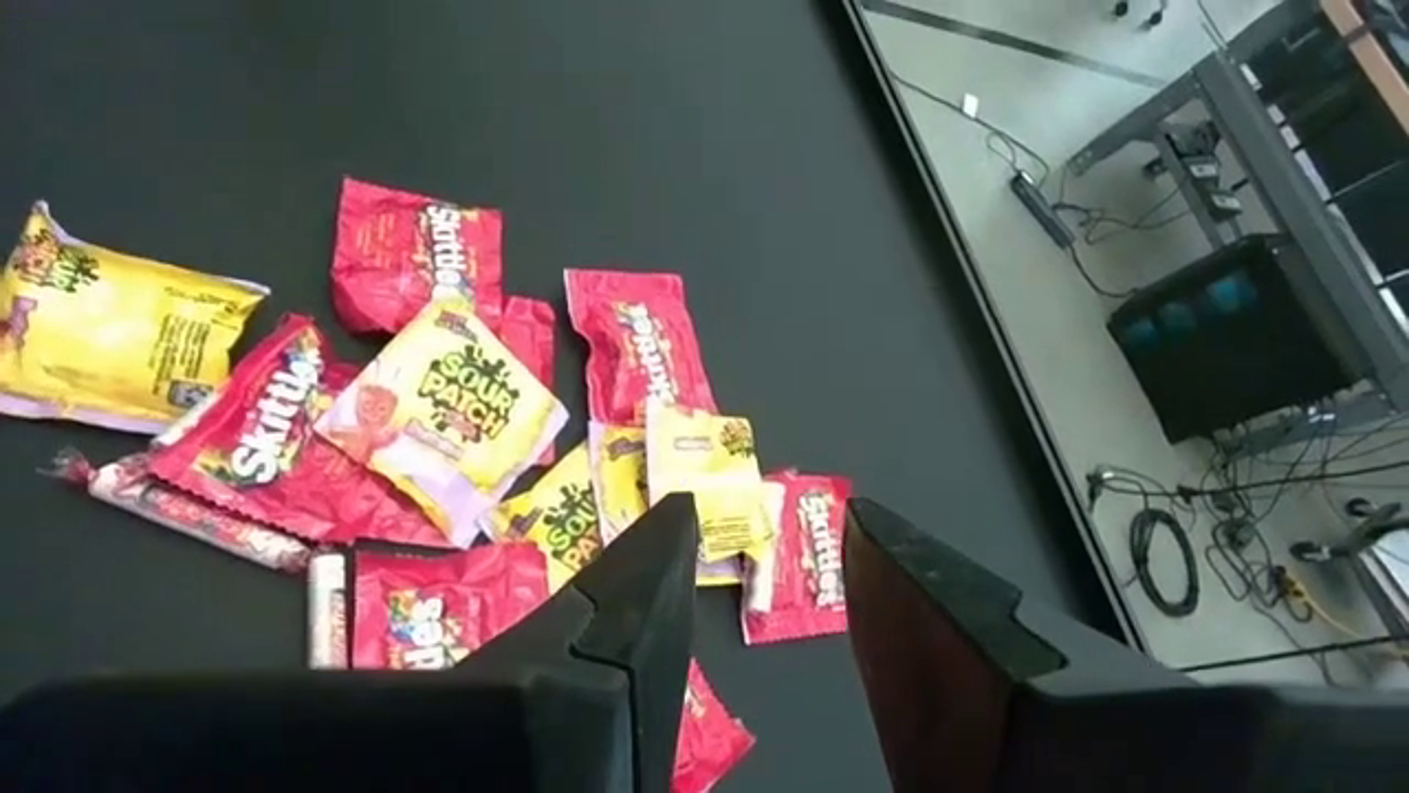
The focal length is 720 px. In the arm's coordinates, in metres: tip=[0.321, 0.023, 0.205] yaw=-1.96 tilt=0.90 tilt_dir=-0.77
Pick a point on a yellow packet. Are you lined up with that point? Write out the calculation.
Yellow packet: at (119, 322)
Spot straight below the gripper: (510, 657)
Gap right in the image ~ -0.156 m
Gap up in the image ~ 0.103 m
Image right, in the arm's axes = (cos(yaw), sin(yaw)) = (cos(-1.96), sin(-1.96)) = (-0.379, -0.925)
Image up, in the arm's axes = (-sin(yaw), cos(yaw)) = (0.925, -0.379)
Move = gap right * image right + gap up * image up = -0.156 * (-0.379, -0.925) + 0.103 * (0.925, -0.379) = (0.154, 0.105) m
New position = tip + move = (0.321, 0.023) + (0.154, 0.105) = (0.475, 0.128) m
Distance to move = sqrt(0.154**2 + 0.105**2) = 0.186 m
Lined up (within 0.02 m)? 0.186 >= 0.02, so no
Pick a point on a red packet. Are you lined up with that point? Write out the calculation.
Red packet: at (795, 595)
Spot straight below the gripper: (510, 657)
Gap right in the image ~ 0.136 m
Gap up in the image ~ 0.035 m
Image right, in the arm's axes = (cos(yaw), sin(yaw)) = (cos(-1.96), sin(-1.96)) = (-0.379, -0.925)
Image up, in the arm's axes = (-sin(yaw), cos(yaw)) = (0.925, -0.379)
Move = gap right * image right + gap up * image up = 0.136 * (-0.379, -0.925) + 0.035 * (0.925, -0.379) = (-0.019, -0.139) m
New position = tip + move = (0.321, 0.023) + (-0.019, -0.139) = (0.302, -0.116) m
Distance to move = sqrt((-0.019)**2 + (-0.139)**2) = 0.140 m
Lined up (within 0.02 m)? 0.140 >= 0.02, so no
